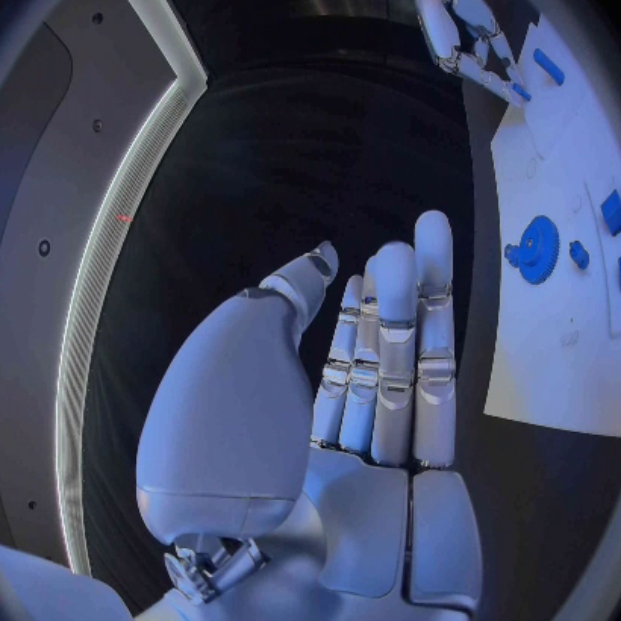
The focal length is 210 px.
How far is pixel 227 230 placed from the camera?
772 millimetres

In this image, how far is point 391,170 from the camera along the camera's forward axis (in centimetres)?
69.1

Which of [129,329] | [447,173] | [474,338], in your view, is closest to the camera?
[474,338]

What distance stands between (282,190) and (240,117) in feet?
1.891

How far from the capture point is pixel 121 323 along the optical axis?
0.819 m

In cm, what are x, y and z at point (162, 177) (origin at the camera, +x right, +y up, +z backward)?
(-88.2, 66.7, -96.8)

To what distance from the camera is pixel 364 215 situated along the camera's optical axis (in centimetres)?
67.6

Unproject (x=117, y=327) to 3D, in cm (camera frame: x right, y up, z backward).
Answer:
(-105.3, -5.7, -82.1)

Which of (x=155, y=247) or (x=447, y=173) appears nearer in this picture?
(x=447, y=173)

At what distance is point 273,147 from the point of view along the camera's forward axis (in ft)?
2.687

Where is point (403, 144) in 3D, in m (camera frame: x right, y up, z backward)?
(0.383, 0.545, -0.703)

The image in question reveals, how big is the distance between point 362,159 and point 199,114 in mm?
1152

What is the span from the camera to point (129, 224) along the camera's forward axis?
0.958 m

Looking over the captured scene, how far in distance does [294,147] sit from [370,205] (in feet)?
1.312

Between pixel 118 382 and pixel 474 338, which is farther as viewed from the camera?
pixel 118 382

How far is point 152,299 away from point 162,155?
34.07 inches

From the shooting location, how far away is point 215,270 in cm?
74.6

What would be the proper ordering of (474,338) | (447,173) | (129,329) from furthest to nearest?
(129,329) > (447,173) > (474,338)

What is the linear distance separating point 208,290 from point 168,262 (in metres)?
0.294

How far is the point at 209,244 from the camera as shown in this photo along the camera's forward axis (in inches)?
30.60

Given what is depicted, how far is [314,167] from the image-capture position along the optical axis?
0.755m

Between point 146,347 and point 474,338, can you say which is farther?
point 146,347

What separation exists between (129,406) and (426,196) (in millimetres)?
1479
